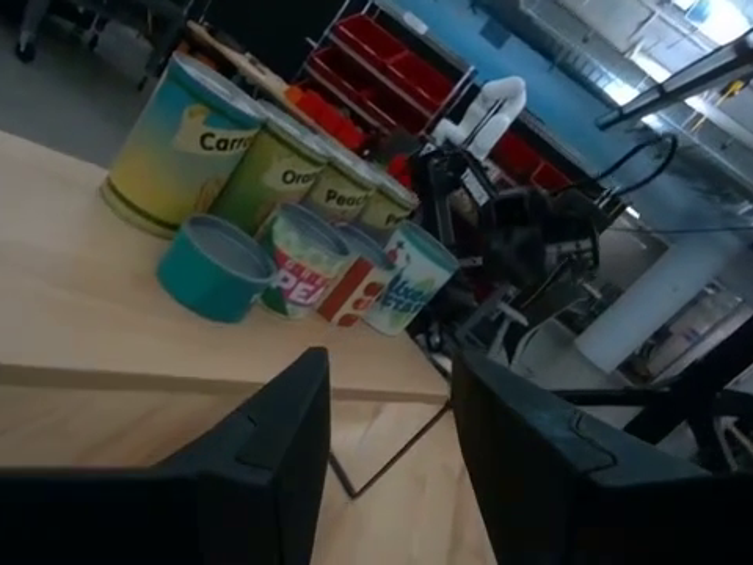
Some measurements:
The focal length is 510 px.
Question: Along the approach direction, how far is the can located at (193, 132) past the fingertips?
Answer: Close to 214 mm.

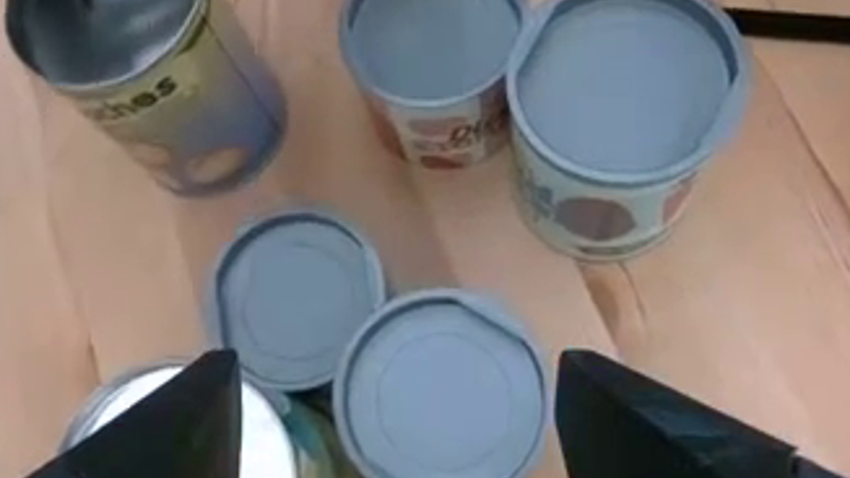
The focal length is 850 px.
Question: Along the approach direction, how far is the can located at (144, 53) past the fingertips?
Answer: Close to 160 mm.

